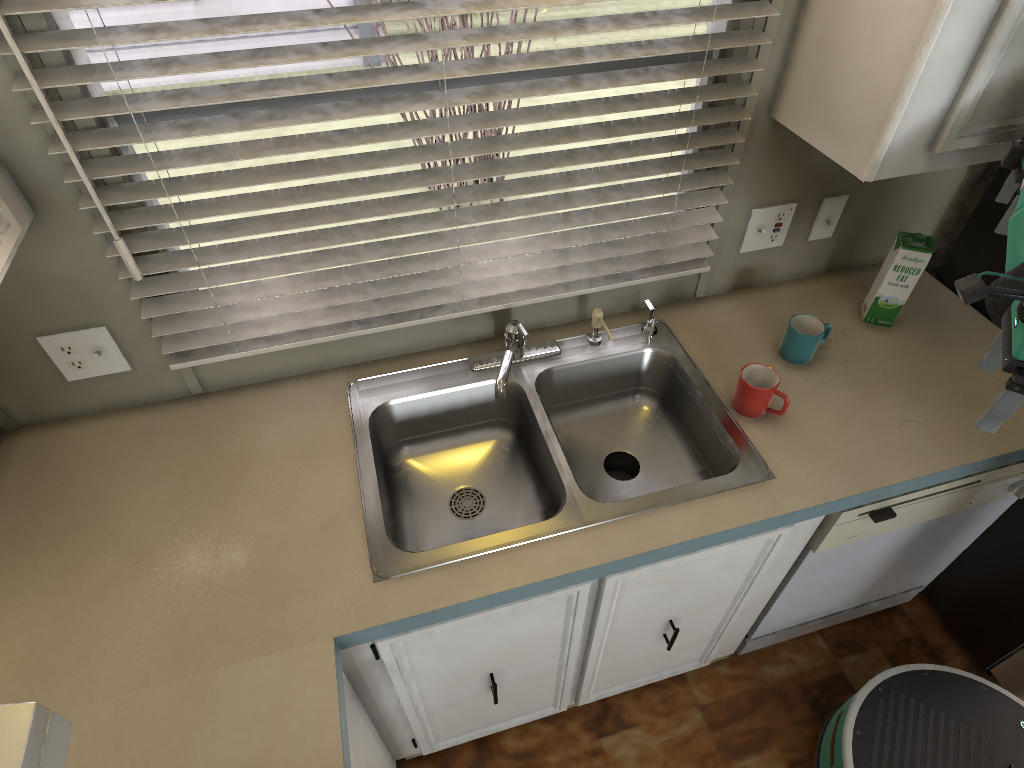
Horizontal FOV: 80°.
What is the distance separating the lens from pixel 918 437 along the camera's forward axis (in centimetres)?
127.3

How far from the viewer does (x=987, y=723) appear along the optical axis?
1480mm

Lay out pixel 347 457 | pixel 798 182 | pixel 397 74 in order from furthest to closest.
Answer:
1. pixel 798 182
2. pixel 347 457
3. pixel 397 74

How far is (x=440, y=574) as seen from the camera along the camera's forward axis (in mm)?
1067

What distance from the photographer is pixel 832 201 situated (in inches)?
58.66

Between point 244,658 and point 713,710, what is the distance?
53.67 inches

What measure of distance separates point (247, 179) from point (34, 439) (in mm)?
763

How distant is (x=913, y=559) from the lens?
1.619m

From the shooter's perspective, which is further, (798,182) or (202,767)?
(798,182)

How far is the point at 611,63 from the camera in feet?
3.782

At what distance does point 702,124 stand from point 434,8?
0.550 meters

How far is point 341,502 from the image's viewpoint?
1.170 m

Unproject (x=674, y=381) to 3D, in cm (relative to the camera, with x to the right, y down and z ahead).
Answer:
(38.6, -0.6, 145.6)

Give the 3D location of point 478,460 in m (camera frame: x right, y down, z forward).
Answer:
(-0.079, 0.181, 1.446)

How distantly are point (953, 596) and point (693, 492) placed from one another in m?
1.258

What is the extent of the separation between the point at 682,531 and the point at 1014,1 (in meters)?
0.953

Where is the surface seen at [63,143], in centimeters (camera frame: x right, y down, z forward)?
(-64.6, -34.7, 88.3)

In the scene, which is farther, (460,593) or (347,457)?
(347,457)

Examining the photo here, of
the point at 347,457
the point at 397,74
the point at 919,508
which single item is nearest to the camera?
the point at 397,74

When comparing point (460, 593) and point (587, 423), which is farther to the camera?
point (587, 423)

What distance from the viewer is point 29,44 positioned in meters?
0.830

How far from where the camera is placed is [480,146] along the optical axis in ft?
3.645

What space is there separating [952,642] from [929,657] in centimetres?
10.2
